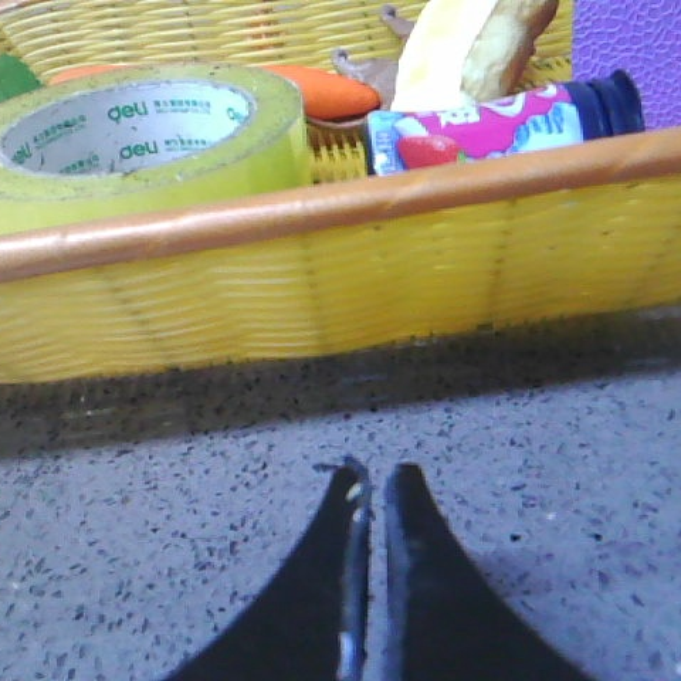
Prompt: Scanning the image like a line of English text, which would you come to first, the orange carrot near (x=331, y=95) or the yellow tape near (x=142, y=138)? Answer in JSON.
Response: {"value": "the yellow tape"}

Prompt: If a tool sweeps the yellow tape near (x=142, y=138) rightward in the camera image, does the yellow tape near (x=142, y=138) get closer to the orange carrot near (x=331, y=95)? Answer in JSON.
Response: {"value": "yes"}

